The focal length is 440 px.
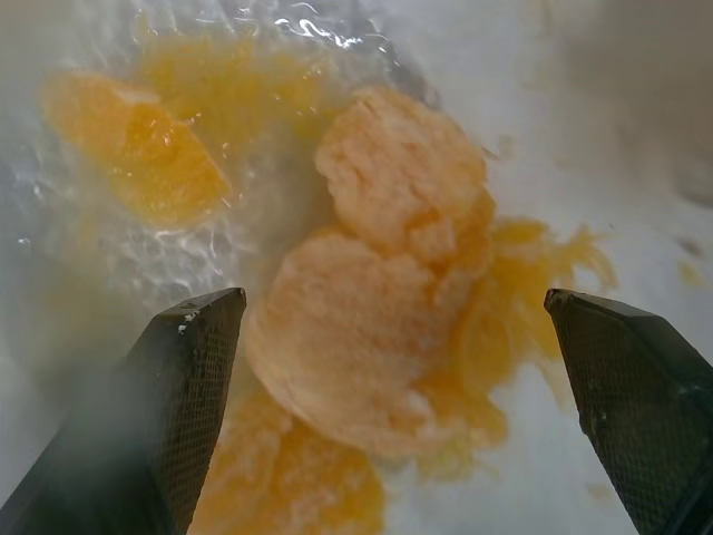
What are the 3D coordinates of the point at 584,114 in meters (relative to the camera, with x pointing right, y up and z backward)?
(0.068, 0.045, -0.127)

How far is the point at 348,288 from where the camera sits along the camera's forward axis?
10.5 cm

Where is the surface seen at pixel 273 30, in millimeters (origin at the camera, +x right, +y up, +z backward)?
(-21, 63, -115)

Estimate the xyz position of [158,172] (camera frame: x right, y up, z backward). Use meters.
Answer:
(-0.050, 0.024, -0.111)

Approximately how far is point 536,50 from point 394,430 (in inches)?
4.49

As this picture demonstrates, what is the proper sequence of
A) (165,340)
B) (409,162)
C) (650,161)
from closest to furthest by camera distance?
(165,340), (409,162), (650,161)

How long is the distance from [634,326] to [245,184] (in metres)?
0.094

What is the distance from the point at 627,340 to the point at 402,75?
0.090 metres

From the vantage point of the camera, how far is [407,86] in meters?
0.124

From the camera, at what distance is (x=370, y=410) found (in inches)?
4.29

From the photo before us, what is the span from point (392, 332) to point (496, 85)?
7.8 centimetres

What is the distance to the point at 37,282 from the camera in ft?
0.366

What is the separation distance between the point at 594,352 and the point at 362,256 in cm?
5.3

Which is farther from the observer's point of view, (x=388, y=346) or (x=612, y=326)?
(x=388, y=346)

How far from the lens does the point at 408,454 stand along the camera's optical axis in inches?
4.36

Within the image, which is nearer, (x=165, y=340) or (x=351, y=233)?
(x=165, y=340)

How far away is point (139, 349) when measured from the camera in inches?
2.58

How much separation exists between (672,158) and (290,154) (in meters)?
0.114

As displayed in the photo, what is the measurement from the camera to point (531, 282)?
125 millimetres

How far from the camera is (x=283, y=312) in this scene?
10.8cm

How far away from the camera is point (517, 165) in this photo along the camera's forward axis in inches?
4.96

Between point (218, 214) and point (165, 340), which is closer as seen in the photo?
point (165, 340)

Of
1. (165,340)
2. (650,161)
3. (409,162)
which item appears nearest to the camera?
(165,340)
